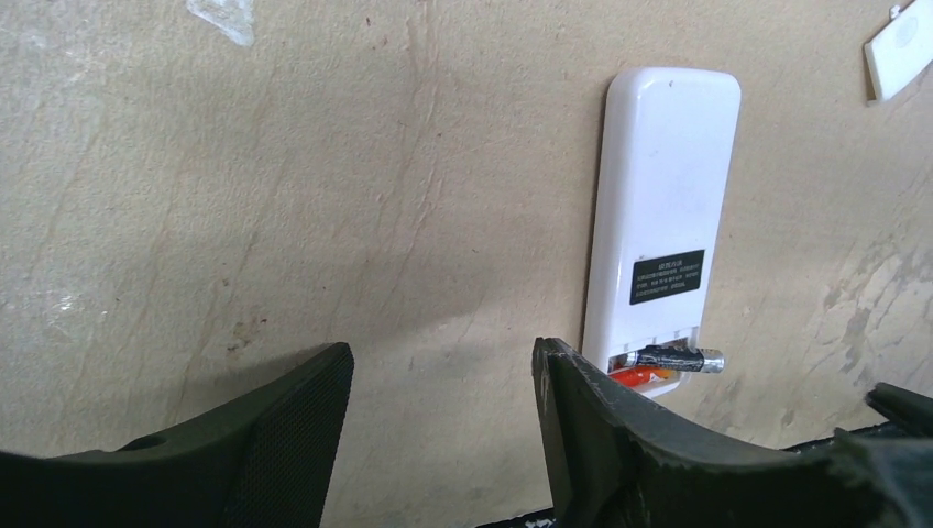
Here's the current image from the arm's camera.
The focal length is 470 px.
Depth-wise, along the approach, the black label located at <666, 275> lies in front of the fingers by 3.7 centimetres.
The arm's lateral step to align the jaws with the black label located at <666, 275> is 8.2 centimetres to the right.
